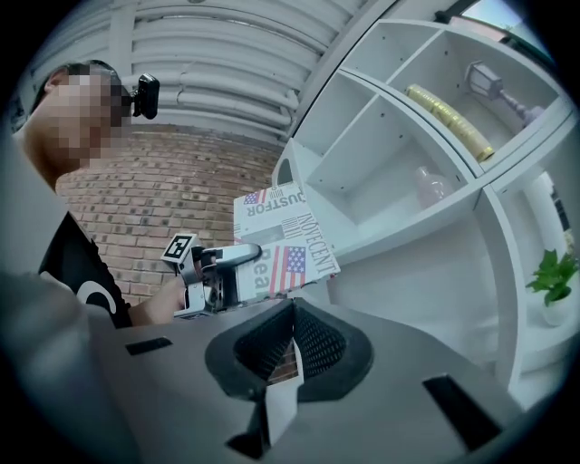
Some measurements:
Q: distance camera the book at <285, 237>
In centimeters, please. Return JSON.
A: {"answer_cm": 24.9}
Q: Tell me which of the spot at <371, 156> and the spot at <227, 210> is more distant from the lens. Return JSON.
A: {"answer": "spot at <227, 210>"}
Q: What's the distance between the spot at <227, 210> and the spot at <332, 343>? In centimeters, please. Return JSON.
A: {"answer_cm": 84.3}
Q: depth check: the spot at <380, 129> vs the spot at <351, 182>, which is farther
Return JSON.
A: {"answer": "spot at <351, 182>"}
